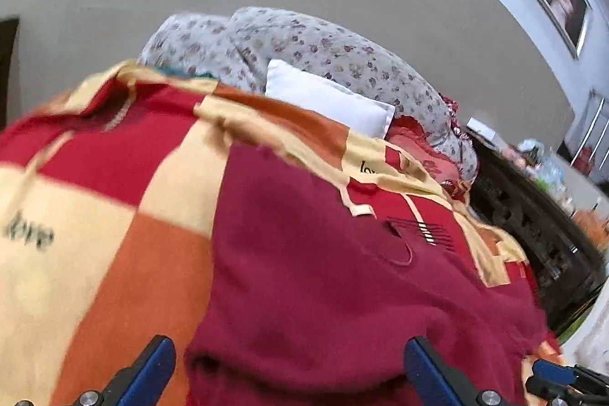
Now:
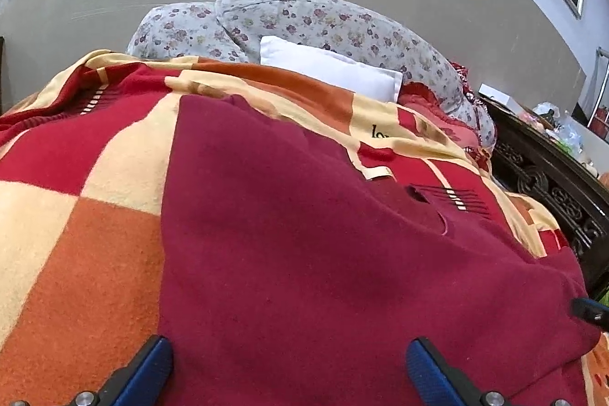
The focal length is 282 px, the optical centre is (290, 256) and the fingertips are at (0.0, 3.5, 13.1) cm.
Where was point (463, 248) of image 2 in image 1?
[424, 275]
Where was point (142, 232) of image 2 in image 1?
[194, 248]
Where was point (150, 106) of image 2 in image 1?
[185, 133]
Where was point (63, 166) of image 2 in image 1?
[117, 180]
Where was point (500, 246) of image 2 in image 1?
[458, 275]
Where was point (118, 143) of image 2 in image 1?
[168, 168]
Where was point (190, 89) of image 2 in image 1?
[216, 121]
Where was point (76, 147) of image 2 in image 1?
[127, 164]
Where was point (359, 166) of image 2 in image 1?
[348, 202]
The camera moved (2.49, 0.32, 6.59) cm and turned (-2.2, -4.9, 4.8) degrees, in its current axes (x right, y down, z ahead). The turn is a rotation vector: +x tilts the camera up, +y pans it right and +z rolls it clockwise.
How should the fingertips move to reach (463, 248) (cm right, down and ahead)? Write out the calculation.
Same point in image 1: (424, 275)
Lens distortion: too large to triangulate
Depth ≈ 16.6 cm
Right of the camera ≈ 11.8 cm
Down from the camera ≈ -0.5 cm
From the fingertips = (right, down, depth) - fingertips = (11.8, -0.5, 16.6) - (0.0, 3.5, 13.1) = (11.8, -4.0, 3.5) cm
Would closing now pinch that exact spot? no
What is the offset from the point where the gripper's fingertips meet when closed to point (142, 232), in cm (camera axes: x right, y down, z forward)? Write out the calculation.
Same point in image 1: (194, 248)
Lens distortion: too large to triangulate
Depth ≈ 13.6 cm
Right of the camera ≈ -7.9 cm
Down from the camera ≈ -1.3 cm
From the fingertips = (right, down, depth) - fingertips = (-7.9, -1.3, 13.6) - (0.0, 3.5, 13.1) = (-7.9, -4.8, 0.5) cm
Would closing now pinch that exact spot? no
